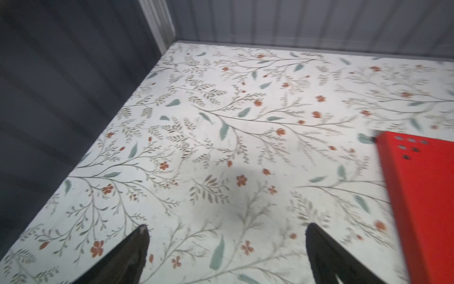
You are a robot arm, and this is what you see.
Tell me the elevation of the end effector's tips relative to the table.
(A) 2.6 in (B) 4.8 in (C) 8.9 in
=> B
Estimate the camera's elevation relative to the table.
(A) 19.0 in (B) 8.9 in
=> B
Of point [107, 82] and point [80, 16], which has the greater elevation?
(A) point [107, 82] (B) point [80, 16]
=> B
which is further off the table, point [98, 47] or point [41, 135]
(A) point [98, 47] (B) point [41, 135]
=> A
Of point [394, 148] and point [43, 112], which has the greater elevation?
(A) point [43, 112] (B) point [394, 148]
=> A
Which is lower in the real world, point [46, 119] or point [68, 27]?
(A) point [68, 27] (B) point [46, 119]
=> B
